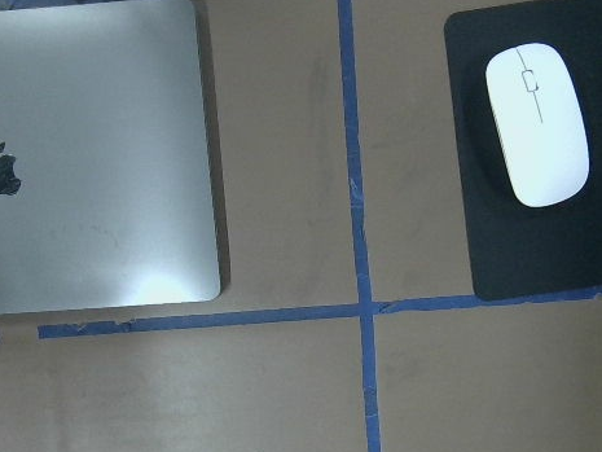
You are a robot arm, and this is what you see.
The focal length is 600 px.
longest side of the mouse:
11 cm.
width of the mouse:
6 cm.
